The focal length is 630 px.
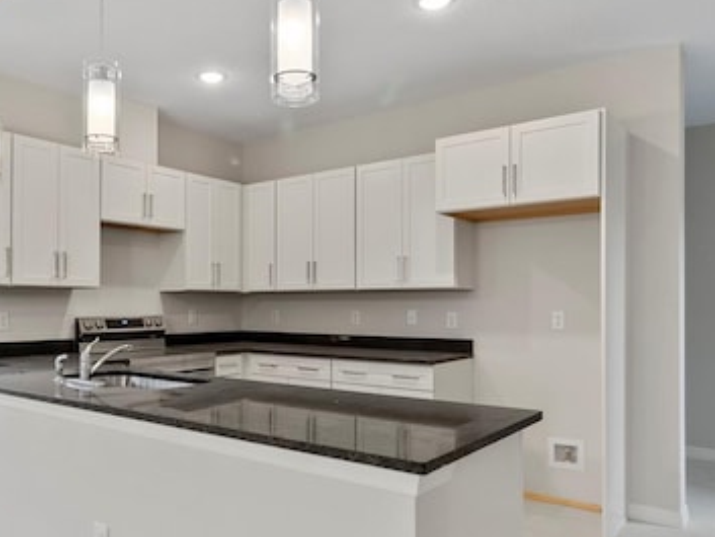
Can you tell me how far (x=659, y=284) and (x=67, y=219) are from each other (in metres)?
3.51

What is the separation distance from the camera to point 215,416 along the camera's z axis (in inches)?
68.4

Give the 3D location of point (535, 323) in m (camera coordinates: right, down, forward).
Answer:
(1.11, 0.36, 4.19)

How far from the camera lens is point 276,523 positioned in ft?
5.05

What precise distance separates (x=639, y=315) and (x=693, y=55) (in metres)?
1.51

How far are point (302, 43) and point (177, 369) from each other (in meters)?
2.77

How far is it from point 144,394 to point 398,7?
87.4 inches

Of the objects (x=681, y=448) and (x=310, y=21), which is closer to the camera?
(x=310, y=21)

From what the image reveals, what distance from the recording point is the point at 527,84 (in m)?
4.30

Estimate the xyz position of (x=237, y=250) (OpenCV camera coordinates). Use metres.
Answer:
(-0.99, -0.14, 5.05)

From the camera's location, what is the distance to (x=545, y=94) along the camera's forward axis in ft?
13.9

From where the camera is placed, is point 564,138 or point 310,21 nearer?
point 310,21

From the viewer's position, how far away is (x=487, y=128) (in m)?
4.40

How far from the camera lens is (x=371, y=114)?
16.2 feet

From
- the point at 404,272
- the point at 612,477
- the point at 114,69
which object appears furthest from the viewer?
the point at 404,272

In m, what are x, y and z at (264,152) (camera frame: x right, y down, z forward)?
(-0.84, -1.00, 5.54)

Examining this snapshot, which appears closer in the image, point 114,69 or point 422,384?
point 114,69

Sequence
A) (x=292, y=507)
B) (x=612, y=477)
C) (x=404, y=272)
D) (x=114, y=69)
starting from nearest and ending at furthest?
(x=292, y=507) < (x=114, y=69) < (x=612, y=477) < (x=404, y=272)

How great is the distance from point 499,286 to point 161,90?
262cm

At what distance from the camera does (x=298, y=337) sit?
5199 mm

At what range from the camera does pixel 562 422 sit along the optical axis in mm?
4071

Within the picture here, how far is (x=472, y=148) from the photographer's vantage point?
13.0 feet

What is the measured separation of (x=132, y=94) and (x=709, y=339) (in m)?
4.81
